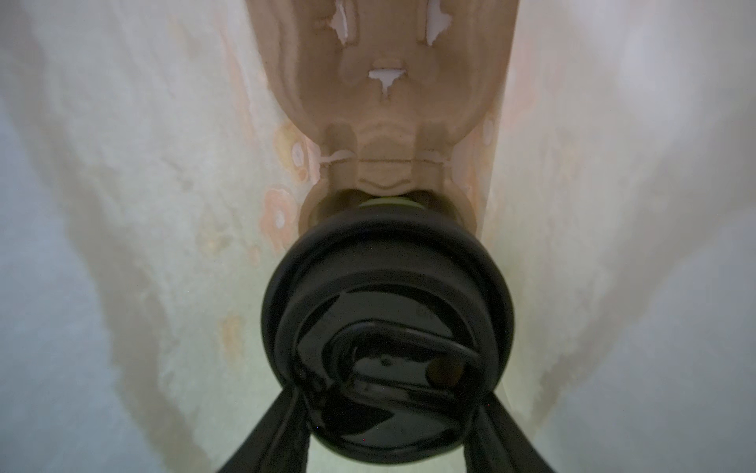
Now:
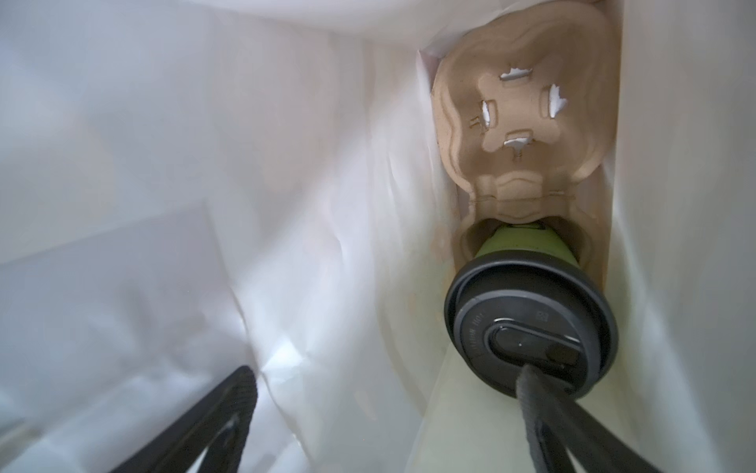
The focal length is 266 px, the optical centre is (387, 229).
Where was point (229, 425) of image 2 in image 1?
on the gripper
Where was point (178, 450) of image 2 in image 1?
on the gripper
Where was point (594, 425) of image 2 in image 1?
on the gripper
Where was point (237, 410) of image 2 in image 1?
on the gripper
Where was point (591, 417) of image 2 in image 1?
on the gripper
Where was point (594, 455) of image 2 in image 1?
on the gripper
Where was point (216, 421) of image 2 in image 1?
on the gripper
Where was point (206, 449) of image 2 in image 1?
on the gripper
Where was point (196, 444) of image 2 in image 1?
on the gripper
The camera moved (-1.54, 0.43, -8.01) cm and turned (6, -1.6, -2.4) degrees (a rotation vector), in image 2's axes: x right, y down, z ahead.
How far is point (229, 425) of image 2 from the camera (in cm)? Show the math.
In image 1: it moves with the camera, so can't triangulate
Depth by eye ≈ 7.5 cm
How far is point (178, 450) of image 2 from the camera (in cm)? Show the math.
In image 1: it moves with the camera, so can't triangulate
Depth by eye ≈ 6.0 cm
